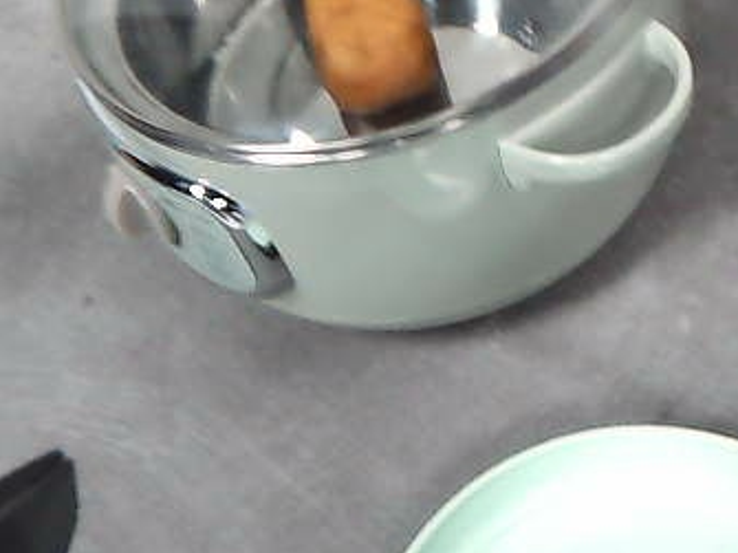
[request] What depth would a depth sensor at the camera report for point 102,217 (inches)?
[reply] 20.5 in
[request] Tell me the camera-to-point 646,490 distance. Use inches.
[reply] 14.2 in
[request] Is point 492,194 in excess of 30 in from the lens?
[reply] no
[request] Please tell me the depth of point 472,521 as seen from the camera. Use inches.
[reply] 14.4 in
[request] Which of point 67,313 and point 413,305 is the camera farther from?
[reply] point 67,313
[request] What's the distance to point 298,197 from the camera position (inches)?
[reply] 13.3 in
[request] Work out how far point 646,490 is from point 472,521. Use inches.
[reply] 2.5 in
